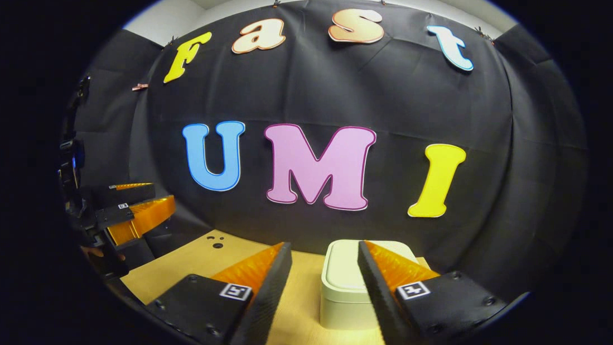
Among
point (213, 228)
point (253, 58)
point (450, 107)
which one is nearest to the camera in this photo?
point (450, 107)

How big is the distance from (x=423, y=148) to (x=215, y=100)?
0.750 m

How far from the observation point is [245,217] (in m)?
0.710

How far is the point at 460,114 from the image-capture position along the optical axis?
0.383 meters

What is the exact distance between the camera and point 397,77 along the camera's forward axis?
41.5 centimetres

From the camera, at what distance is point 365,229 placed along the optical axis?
57.9 centimetres

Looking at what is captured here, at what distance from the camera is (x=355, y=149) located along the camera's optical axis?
1.648ft

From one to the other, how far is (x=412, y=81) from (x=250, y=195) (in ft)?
2.360

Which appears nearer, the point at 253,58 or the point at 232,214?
the point at 253,58

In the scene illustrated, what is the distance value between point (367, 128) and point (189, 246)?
1042mm

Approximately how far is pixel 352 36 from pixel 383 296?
66.9 cm

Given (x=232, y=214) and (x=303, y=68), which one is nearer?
(x=303, y=68)

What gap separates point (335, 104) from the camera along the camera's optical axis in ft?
1.579

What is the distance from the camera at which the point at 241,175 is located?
0.645 m

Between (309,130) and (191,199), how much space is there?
709 millimetres

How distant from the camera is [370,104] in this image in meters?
0.457

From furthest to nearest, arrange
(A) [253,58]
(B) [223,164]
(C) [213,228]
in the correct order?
1. (C) [213,228]
2. (B) [223,164]
3. (A) [253,58]

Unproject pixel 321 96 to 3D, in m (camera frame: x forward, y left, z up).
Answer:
(0.486, -0.039, 0.253)

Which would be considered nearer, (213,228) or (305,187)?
(305,187)

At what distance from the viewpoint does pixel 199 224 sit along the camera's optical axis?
84.1 centimetres

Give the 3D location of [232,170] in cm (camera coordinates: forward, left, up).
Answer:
(64.0, 27.9, 0.7)

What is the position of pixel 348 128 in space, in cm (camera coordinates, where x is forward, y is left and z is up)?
(49.1, -11.9, 14.5)

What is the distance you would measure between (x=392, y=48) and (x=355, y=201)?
581mm
